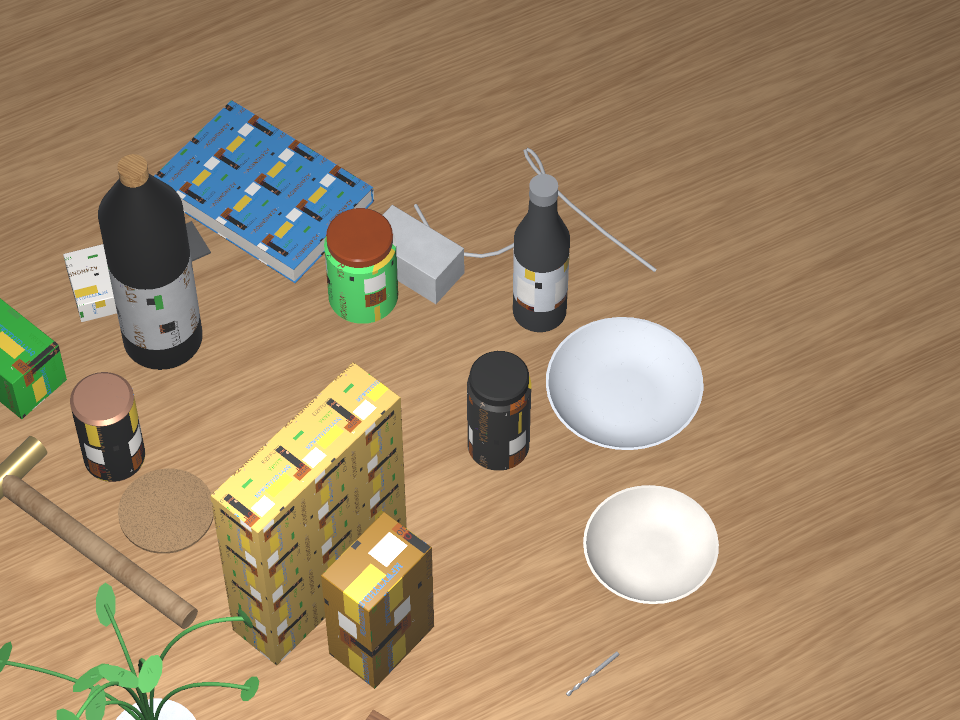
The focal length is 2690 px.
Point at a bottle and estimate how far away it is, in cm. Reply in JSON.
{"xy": [541, 260], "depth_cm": 285.7}
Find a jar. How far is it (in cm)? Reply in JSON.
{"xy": [498, 410], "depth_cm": 277.1}
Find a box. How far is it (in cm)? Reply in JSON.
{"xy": [424, 256], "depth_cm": 296.8}
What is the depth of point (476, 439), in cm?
283.5
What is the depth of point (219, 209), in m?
3.03
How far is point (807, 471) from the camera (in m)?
2.88
